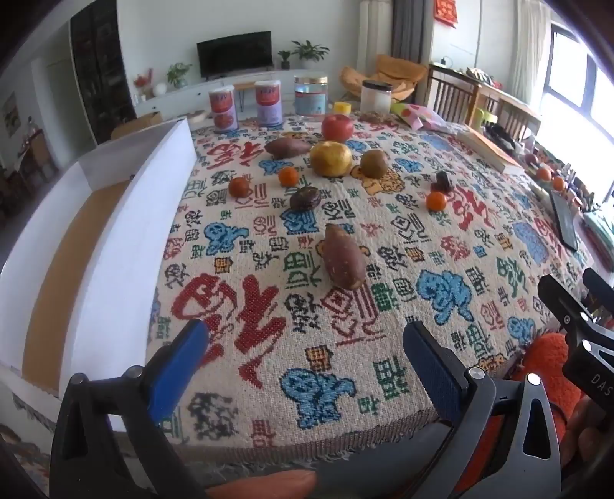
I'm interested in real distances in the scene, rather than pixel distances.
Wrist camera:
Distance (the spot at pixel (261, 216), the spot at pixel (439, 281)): 23.7 centimeters
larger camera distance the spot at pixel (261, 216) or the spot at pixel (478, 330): the spot at pixel (261, 216)
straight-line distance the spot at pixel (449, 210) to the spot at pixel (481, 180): 19.1 centimeters
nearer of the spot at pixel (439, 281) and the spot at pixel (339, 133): the spot at pixel (439, 281)
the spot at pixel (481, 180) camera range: 38.7 centimeters
